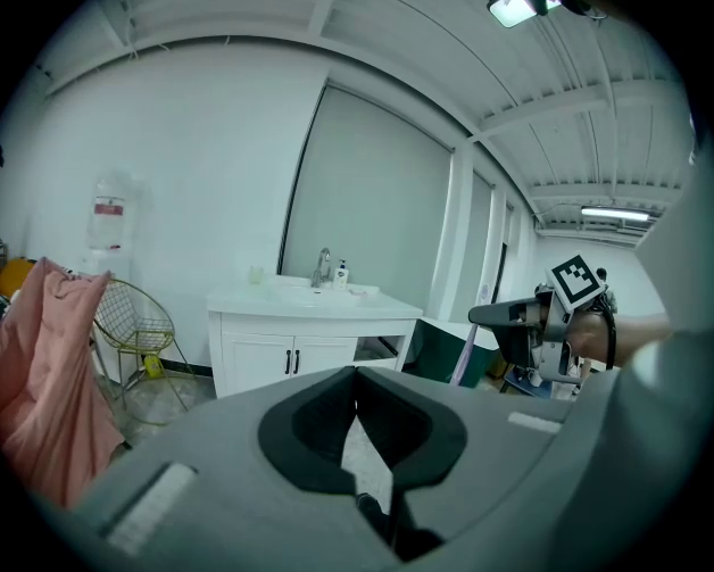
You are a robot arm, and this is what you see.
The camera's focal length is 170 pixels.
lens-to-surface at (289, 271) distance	118.3 centimeters
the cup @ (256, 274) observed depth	87.3 centimeters
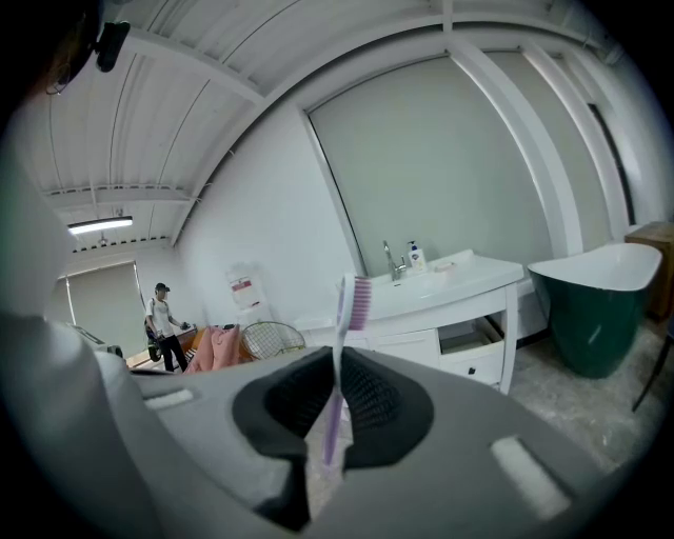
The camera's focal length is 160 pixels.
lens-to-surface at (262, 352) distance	134.6 centimeters
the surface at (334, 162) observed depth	120.9 centimeters
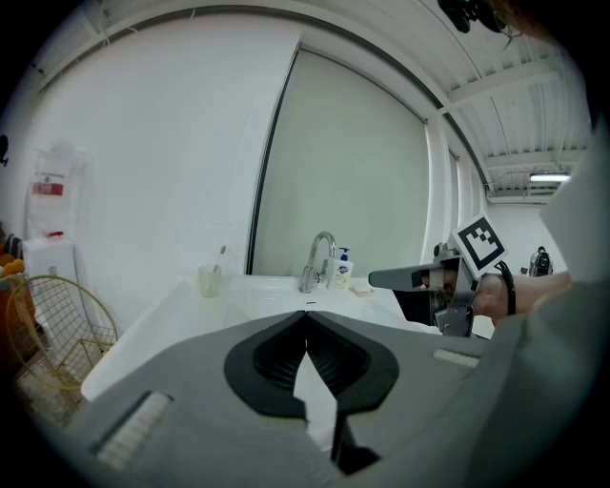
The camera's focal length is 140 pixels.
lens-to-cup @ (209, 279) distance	41.0 centimeters
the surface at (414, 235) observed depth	111.0 centimeters
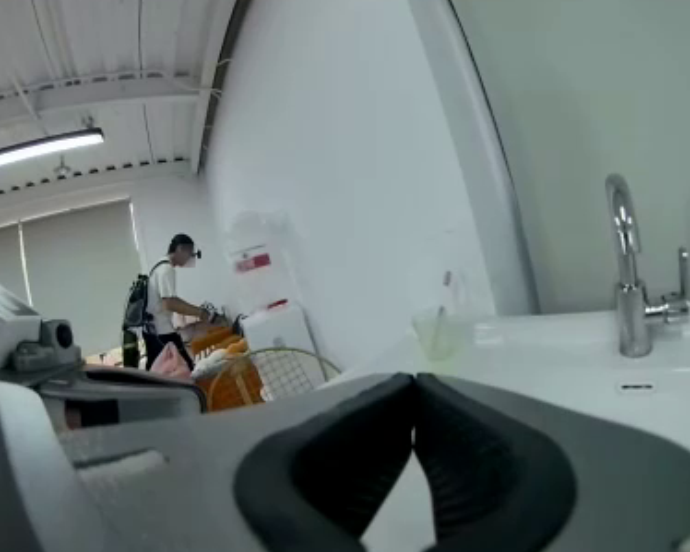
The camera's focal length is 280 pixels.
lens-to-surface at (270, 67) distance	114.0 centimeters
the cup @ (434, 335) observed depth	53.7 centimeters
